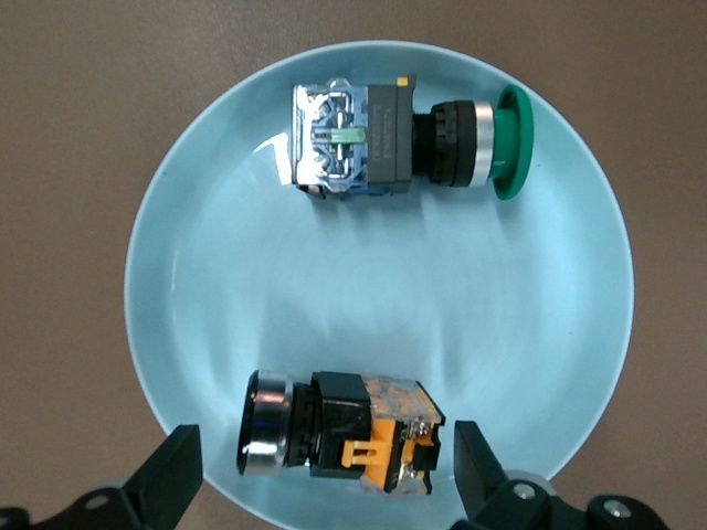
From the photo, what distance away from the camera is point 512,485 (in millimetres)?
107

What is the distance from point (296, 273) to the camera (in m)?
0.17

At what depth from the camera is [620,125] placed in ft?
0.55

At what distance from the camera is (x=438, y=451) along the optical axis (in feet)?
0.48

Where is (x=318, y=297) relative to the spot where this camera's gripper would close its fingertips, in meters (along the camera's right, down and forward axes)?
(-0.005, -0.051, 0.007)

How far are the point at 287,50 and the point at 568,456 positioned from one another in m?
0.19

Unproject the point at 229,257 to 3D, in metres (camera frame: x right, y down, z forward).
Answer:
(-0.050, -0.005, 0.169)

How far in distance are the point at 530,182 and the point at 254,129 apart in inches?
4.22

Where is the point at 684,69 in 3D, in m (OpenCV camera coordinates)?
(0.128, -0.079, 0.166)

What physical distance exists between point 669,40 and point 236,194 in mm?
179

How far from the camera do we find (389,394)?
0.517ft

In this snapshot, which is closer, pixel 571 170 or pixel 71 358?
pixel 571 170

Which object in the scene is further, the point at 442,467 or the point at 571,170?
the point at 442,467

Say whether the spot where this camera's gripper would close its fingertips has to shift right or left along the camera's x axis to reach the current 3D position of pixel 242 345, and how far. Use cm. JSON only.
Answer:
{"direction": "left", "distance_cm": 3.6}

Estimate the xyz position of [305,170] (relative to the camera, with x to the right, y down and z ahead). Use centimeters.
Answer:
(-1.7, -3.3, 14.3)

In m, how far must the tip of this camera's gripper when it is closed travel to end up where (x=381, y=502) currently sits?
0.04

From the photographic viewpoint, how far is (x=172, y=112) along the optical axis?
0.551 feet

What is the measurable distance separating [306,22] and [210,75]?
0.141ft

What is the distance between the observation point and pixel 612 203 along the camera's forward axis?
151 millimetres

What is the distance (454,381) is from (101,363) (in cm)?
14.6

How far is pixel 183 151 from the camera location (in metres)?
0.15

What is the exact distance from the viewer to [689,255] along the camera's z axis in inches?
6.77

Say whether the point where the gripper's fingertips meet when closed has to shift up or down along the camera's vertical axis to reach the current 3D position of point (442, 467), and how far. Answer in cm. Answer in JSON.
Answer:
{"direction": "down", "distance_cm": 1.9}

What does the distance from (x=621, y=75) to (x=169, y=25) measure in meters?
0.18
